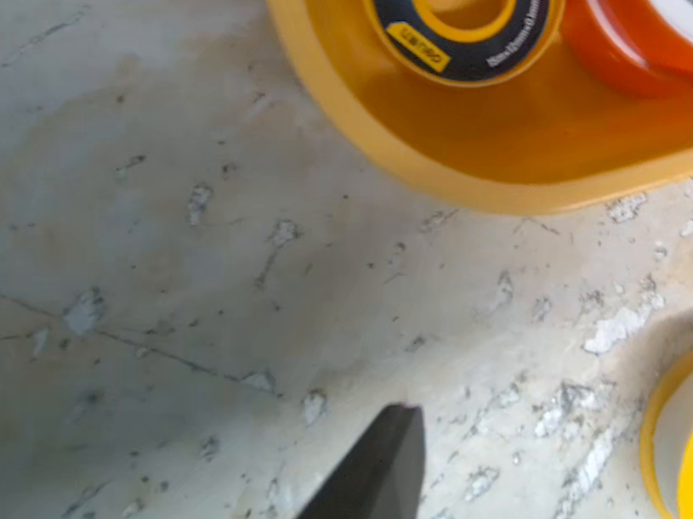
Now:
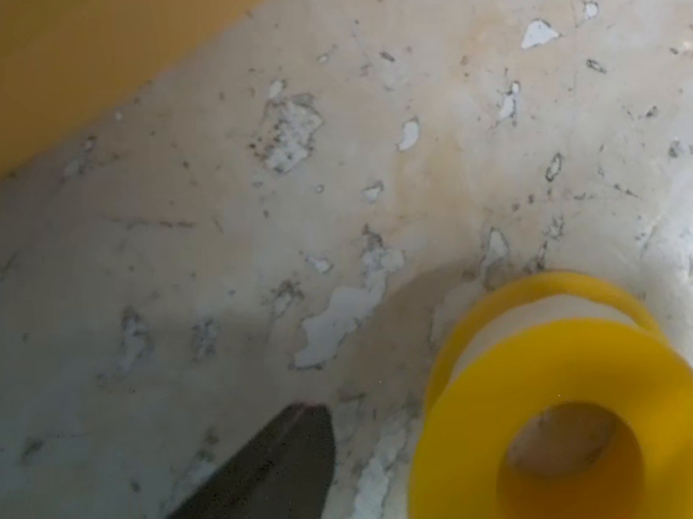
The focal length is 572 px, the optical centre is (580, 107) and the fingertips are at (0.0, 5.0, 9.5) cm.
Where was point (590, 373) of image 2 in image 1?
out of view
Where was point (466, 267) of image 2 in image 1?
out of view
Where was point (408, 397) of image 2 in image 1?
[639, 395]
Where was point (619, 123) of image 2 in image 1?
out of view
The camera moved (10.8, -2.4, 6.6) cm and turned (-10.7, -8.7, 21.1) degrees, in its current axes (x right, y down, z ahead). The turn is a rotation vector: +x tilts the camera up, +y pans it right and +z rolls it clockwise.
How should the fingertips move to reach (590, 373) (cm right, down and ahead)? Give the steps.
In image 1: out of view, so can't triangulate
Depth ~ 10.0 cm
Right of the camera ~ 0.2 cm
Down from the camera ~ 4.3 cm
Offset = (right, down, depth) - fingertips = (0.2, 4.3, 10.0) - (0.0, 5.0, 9.5) = (0.2, -0.7, 0.5) cm
Between the fingers? maybe
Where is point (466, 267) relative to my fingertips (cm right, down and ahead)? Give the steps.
In image 1: out of view, so can't triangulate
Depth ~ 12.5 cm
Right of the camera ~ -2.5 cm
Down from the camera ~ 3.3 cm
Offset = (right, down, depth) - fingertips = (-2.5, 3.3, 12.5) - (0.0, 5.0, 9.5) = (-2.5, -1.7, 3.0) cm
Between the fingers? no
